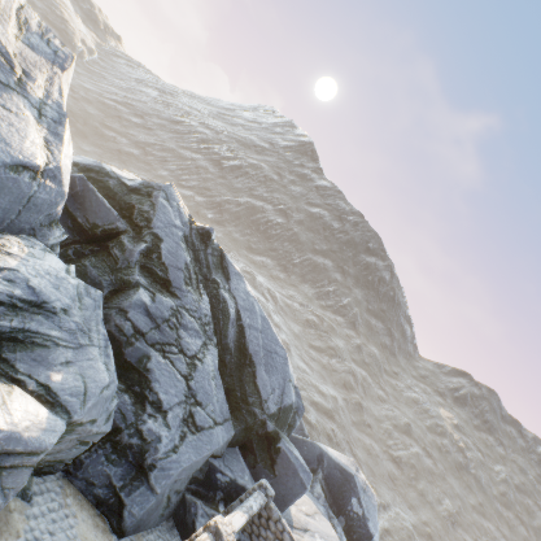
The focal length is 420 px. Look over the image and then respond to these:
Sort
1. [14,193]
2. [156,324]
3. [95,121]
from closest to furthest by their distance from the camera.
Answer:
[14,193] < [156,324] < [95,121]

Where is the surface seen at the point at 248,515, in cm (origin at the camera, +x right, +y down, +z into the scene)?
(-67, 720, 1252)

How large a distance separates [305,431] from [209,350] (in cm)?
1386

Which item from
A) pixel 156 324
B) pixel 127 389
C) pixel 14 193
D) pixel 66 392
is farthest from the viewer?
pixel 156 324

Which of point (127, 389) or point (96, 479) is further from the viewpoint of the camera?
point (127, 389)

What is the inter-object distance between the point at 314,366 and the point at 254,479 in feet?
141

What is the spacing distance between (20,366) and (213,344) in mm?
8402

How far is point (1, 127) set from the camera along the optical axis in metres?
10.3

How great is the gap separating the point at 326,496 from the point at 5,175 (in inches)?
854

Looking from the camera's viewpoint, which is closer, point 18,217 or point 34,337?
point 34,337

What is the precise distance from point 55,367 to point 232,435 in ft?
26.1

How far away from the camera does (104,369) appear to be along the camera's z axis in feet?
34.5

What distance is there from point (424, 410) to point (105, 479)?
264ft

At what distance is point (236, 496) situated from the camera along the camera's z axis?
1601 centimetres

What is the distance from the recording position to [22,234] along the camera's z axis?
11.2 meters

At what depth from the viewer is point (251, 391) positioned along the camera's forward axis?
17.7m

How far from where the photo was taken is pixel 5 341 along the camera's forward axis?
8780 millimetres

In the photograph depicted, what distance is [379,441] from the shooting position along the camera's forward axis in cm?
5992

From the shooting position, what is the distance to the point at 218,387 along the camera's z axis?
15.6 metres

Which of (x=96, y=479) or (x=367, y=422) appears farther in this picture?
(x=367, y=422)

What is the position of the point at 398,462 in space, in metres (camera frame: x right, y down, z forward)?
(17.73, 26.52, 58.96)

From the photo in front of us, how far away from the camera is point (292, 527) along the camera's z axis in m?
17.7

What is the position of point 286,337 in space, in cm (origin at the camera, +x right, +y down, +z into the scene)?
(202, 898, 5616)
